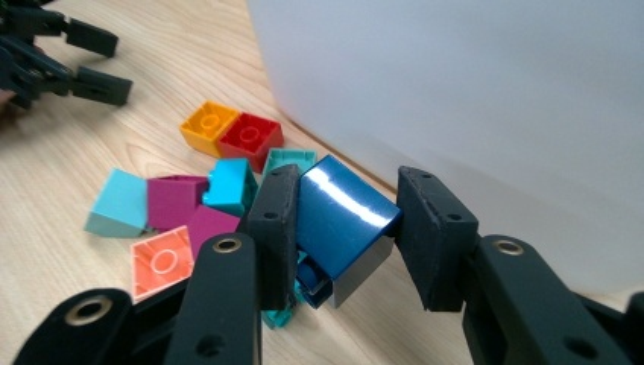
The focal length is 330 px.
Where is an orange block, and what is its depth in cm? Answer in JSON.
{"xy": [207, 125], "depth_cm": 23.6}
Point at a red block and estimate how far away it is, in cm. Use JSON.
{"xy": [254, 136], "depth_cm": 22.7}
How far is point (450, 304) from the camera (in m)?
0.08
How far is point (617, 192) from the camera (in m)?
0.10
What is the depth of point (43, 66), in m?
0.23
